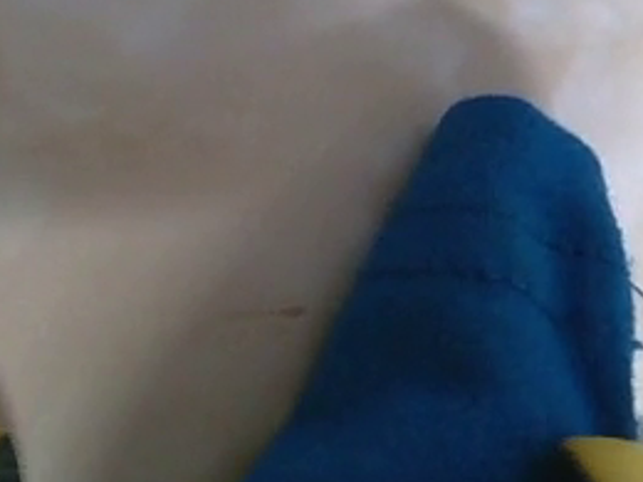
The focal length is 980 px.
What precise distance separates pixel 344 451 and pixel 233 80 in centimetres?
3.9

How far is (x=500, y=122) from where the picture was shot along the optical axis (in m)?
0.107

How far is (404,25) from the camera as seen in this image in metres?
0.103

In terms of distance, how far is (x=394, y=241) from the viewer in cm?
10.7

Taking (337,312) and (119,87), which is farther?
(337,312)

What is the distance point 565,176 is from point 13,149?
0.057m

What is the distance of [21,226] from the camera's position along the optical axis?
9.0cm

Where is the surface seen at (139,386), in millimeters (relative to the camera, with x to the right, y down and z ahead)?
(-19, 15, 101)

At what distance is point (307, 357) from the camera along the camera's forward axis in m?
0.110

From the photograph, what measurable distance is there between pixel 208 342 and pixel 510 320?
31mm

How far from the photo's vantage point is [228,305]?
0.339ft

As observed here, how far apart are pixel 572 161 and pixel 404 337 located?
2.6cm

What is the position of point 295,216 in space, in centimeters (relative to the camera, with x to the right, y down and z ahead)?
(-0.3, -0.3, 10.4)

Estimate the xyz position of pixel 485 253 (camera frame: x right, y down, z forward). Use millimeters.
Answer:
(17, 1, 101)

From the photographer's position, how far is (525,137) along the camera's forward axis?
0.105 metres

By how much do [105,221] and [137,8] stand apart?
21 millimetres

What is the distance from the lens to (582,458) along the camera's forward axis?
0.093 meters

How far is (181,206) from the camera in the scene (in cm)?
9.7

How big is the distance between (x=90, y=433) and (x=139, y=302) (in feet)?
0.047

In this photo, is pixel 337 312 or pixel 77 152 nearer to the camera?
pixel 77 152
